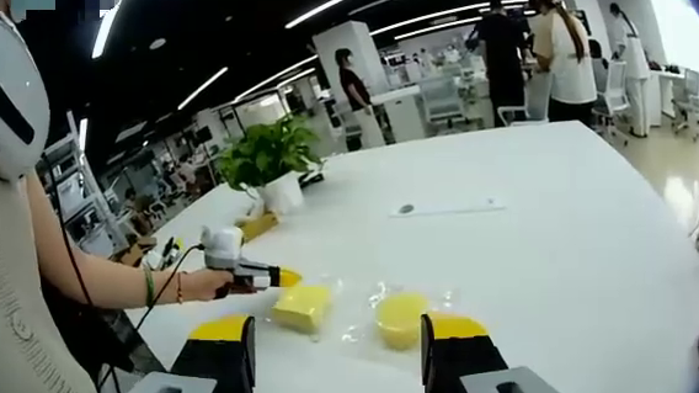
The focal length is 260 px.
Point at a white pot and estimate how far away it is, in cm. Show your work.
Location: (282, 195)
Edges: (265, 204), (299, 187)
Span in pixels = sqrt((299 - 265)^2 + (204 - 187)^2) = 38 px
Physical span ≈ 13.5 cm
Distance = focal length * physical span / span in pixels = 260 * 13.5 / 38 = 92.4 cm
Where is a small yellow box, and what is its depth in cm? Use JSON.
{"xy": [302, 307], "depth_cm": 40.7}
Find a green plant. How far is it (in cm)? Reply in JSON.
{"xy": [271, 152], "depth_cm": 80.6}
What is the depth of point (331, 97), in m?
5.72
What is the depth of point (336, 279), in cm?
50.8
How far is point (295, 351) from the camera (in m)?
0.37
